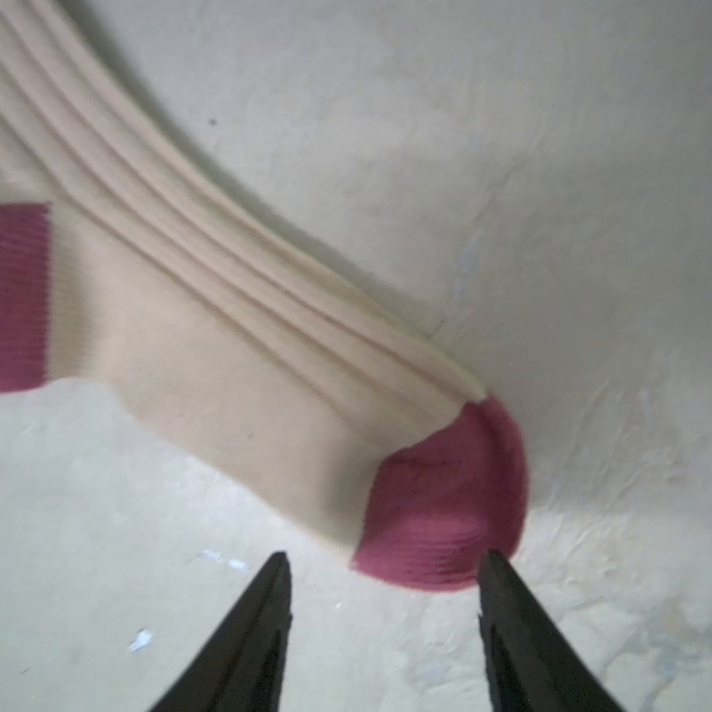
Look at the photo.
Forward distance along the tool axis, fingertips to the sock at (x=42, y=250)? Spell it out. five centimetres
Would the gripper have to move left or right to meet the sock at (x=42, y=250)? left
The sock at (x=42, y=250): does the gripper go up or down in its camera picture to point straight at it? up
